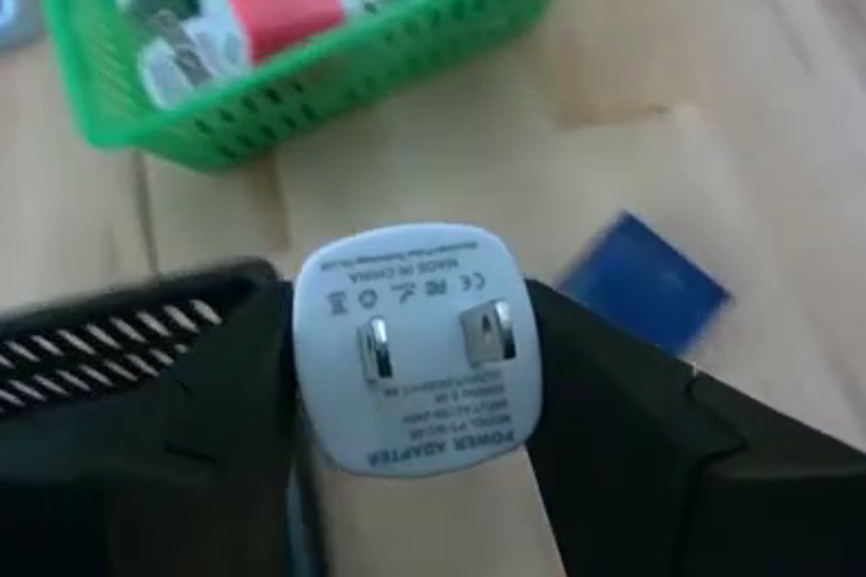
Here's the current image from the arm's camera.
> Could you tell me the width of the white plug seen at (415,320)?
I'd estimate 0.030 m.
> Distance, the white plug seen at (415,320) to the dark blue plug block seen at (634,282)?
Around 0.116 m, point to point.
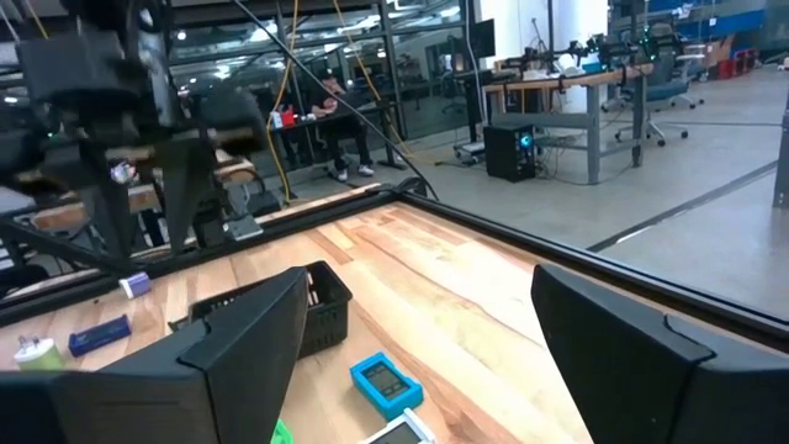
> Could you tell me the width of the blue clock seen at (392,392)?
I'd estimate 0.034 m.
